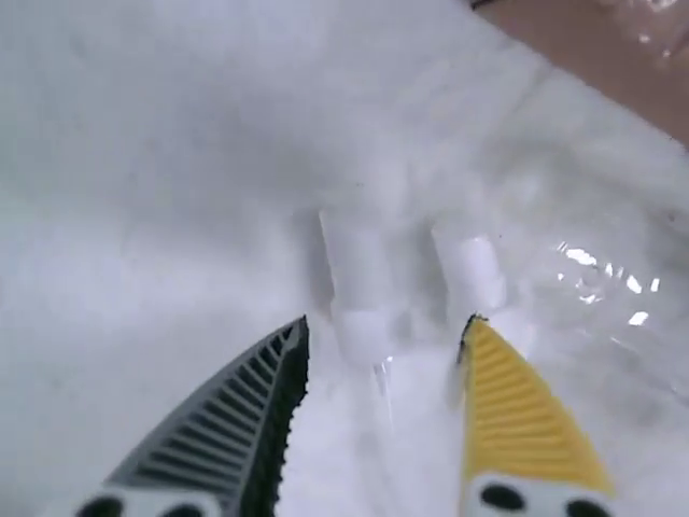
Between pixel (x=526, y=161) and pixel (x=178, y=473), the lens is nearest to pixel (x=178, y=473).
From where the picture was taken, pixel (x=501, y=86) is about 5 inches away.
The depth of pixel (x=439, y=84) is 5 inches.
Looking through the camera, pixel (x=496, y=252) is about 6 inches away.
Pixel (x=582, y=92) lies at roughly 5 inches from the camera.
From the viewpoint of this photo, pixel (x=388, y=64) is 5 inches away.
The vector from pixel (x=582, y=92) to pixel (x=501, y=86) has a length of 1 inch.
